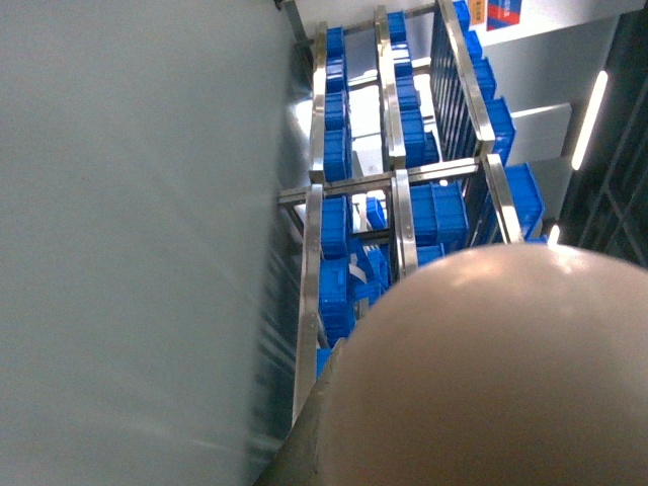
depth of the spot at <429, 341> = 3 inches
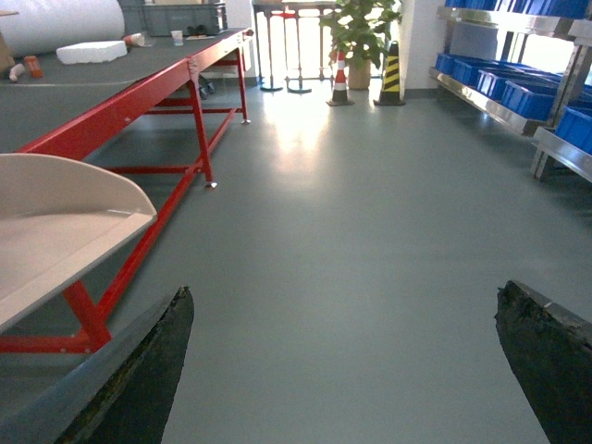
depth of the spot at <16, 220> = 14 inches
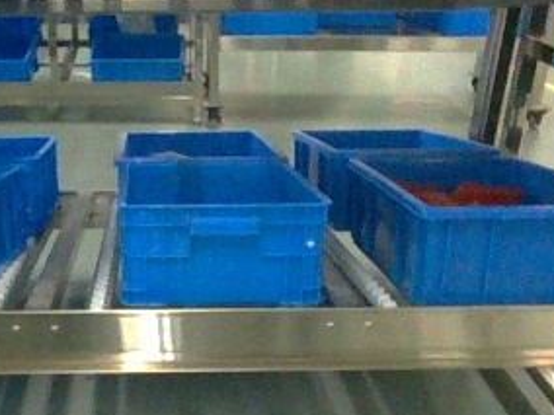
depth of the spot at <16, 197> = 58 inches
